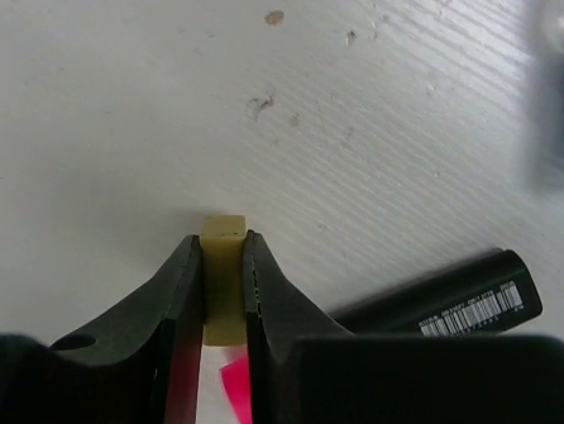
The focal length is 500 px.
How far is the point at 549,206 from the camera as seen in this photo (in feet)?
0.551

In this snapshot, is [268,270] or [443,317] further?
[443,317]

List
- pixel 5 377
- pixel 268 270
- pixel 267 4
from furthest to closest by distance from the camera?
1. pixel 267 4
2. pixel 268 270
3. pixel 5 377

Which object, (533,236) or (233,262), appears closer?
(233,262)

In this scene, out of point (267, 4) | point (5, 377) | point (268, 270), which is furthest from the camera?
point (267, 4)

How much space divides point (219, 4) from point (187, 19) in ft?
0.036

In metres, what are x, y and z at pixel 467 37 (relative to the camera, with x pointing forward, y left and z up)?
(0.155, -0.057, 0.054)

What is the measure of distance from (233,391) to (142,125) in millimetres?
92

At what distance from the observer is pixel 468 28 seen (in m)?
0.154

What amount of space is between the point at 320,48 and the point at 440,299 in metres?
0.087

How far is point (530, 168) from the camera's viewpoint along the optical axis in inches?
6.49

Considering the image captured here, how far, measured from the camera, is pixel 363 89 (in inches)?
6.21

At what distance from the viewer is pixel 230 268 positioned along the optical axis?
13.1cm

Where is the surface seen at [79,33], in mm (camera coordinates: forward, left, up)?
(152, 65, 57)

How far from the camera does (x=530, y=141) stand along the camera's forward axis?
6.41 inches

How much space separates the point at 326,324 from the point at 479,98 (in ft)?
0.354

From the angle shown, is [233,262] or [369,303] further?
[369,303]

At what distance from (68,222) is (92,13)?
7.0 centimetres

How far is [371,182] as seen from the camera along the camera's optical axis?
165 mm

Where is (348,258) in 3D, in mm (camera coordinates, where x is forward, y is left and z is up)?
(171, -22, -15)

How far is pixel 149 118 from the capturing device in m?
0.159

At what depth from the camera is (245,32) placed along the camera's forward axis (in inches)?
6.02

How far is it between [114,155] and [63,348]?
0.337 ft
